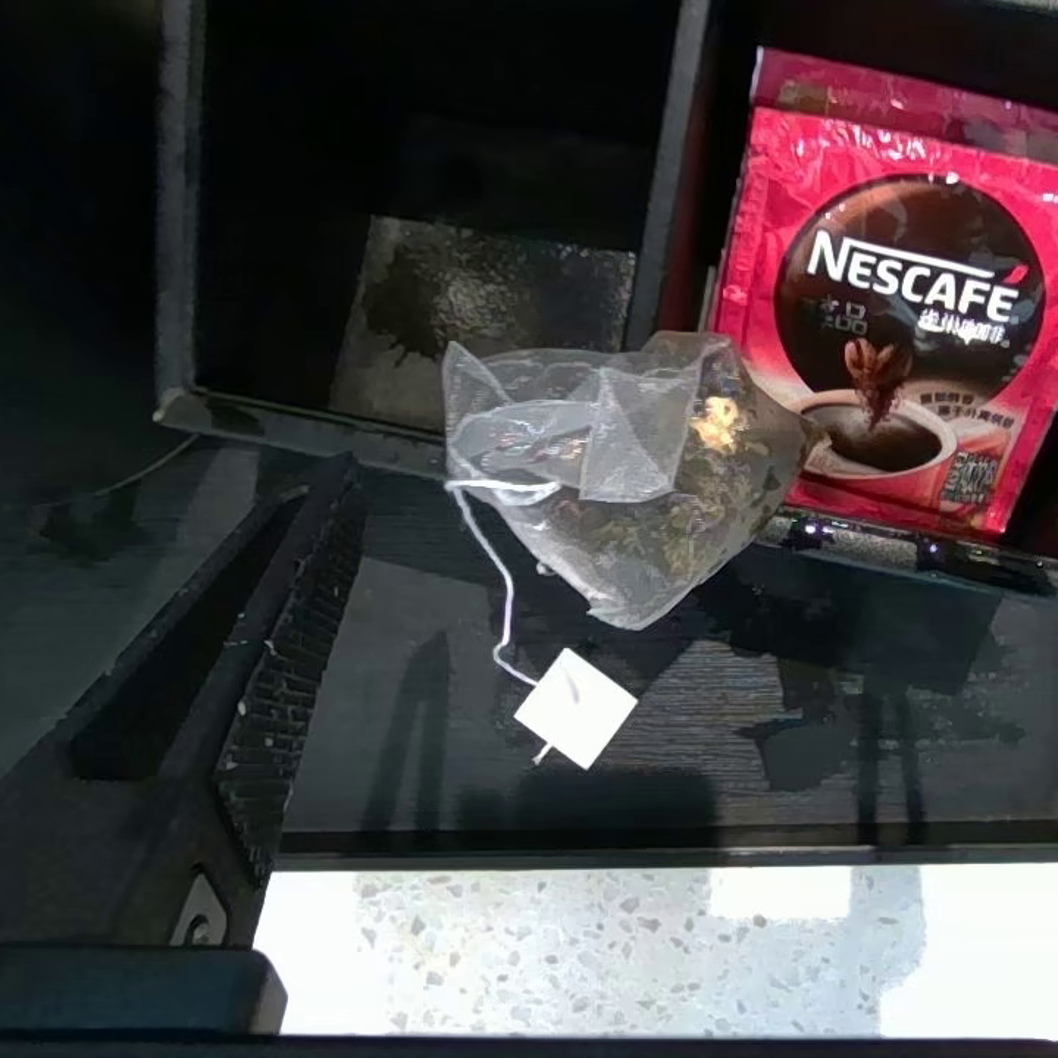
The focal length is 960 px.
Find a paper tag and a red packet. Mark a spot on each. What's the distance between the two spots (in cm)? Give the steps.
Paper tag: pixel (579, 707), depth ~ 22.2 cm
Red packet: pixel (925, 252), depth ~ 15.9 cm
Offset across the image ~ 10.7 cm
Depth offset = 22.2 - 15.9 = 6.3 cm
Total distance = sqrt(offset across the image**2 + depth offset**2) = sqrt(10.7**2 + 6.3**2) = 12.4 cm
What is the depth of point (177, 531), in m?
0.223
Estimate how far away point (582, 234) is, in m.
0.209
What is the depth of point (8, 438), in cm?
18.1
